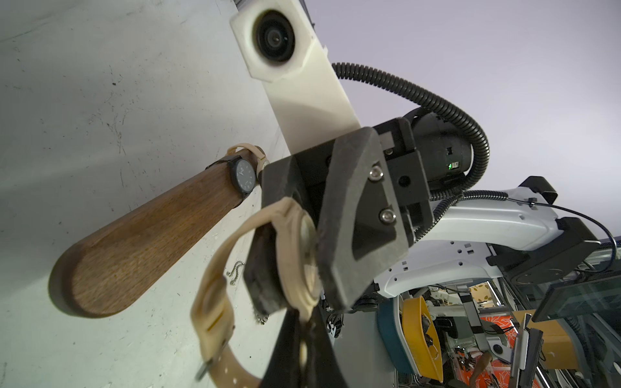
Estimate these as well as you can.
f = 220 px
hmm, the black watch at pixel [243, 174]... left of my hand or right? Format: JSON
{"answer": "left"}
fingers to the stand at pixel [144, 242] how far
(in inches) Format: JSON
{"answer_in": 5.3}
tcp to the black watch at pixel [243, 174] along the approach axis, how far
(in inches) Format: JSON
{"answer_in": 7.3}
